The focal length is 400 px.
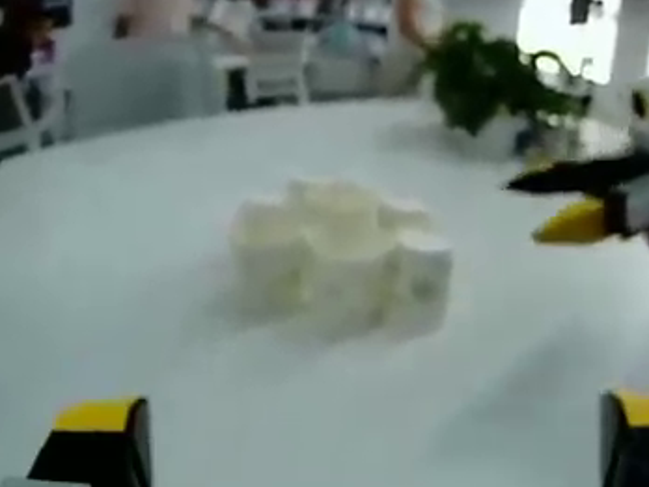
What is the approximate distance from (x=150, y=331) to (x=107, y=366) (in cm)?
5.7

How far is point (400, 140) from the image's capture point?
36.29 inches

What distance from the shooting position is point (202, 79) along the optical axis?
1093mm

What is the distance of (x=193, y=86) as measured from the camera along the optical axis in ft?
3.560

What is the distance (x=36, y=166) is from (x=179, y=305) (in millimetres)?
687

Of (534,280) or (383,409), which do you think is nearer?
(383,409)

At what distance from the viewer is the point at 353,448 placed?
0.249 meters

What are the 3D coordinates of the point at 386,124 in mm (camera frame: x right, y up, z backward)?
(171, 332, -1065)

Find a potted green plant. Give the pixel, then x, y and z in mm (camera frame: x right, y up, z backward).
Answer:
(482, 83), at (316, 327, -717)

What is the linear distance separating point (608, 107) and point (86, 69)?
213.82 inches

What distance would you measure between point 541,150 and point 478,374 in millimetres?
657

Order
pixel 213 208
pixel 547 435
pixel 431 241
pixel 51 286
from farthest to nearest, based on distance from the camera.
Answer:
pixel 213 208 > pixel 51 286 > pixel 431 241 > pixel 547 435

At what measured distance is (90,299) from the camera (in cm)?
37.0

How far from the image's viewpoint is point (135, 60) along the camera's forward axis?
38.12 inches

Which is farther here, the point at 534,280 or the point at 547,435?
the point at 534,280

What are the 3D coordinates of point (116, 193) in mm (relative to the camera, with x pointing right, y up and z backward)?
(-356, 82, -608)

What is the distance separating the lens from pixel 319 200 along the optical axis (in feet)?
1.295

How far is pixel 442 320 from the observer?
36.8cm

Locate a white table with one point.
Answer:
(288, 463)
